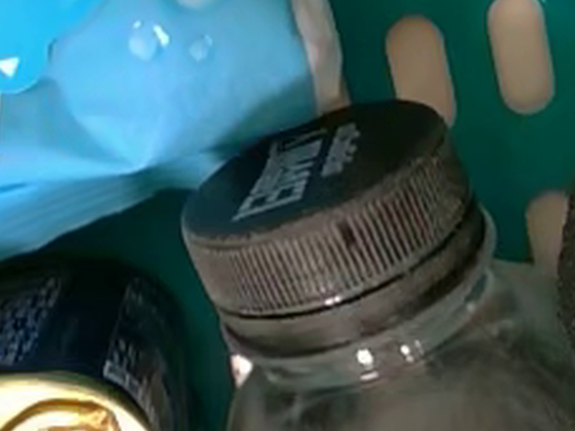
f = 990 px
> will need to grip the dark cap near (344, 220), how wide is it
4 centimetres.
